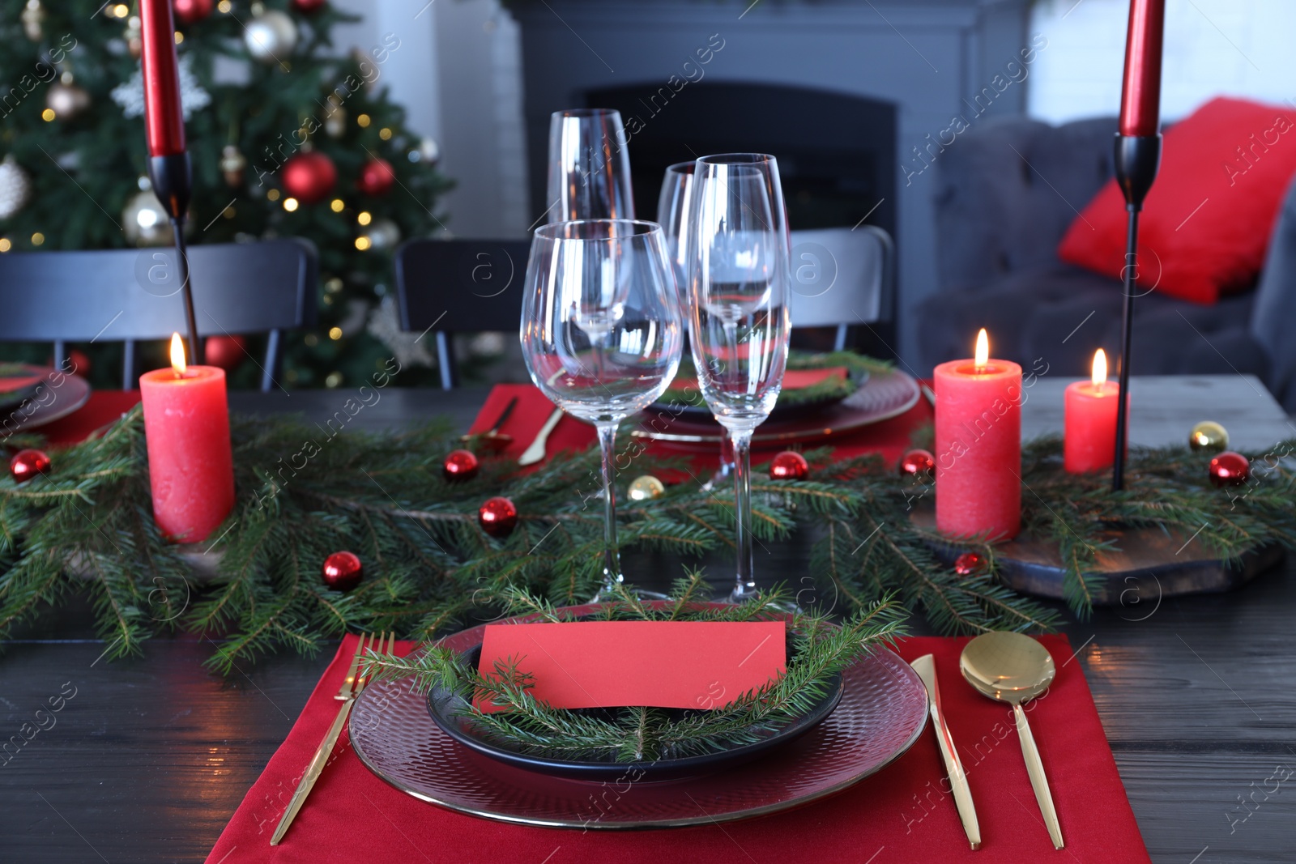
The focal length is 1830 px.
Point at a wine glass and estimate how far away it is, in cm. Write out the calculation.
Pixel: (738, 312)
Opposite edges: (738, 153), (742, 600)
Apparent size = sqrt((742 - 738)^2 + (600 - 153)^2) = 447 px
Real size: about 26.0 cm
Distance from the camera = focal length * real size / apparent size = 1830 * 26.0 / 447 = 106.4 cm
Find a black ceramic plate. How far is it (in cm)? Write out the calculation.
Pixel: (611, 767)
Opposite edges: (432, 717), (820, 721)
Apparent size = sqrt((820 - 432)^2 + (721 - 717)^2) = 388 px
Real size: about 18.7 cm
Distance from the camera = focal length * real size / apparent size = 1830 * 18.7 / 388 = 88.2 cm
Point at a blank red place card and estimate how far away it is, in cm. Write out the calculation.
Pixel: (639, 660)
Opposite edges: (481, 660), (784, 660)
Apparent size = 784 - 481 = 303 px
Real size: about 15.9 cm
Distance from the camera = focal length * real size / apparent size = 1830 * 15.9 / 303 = 96.0 cm
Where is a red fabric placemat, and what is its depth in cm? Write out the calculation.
Pixel: (582, 434)
Opposite edges: (473, 423), (909, 442)
Apparent size = sqrt((909 - 473)^2 + (442 - 423)^2) = 436 px
Real size: about 36.4 cm
Distance from the camera = focal length * real size / apparent size = 1830 * 36.4 / 436 = 152.8 cm
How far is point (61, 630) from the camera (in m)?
1.165
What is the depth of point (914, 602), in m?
1.124
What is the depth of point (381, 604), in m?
1.138
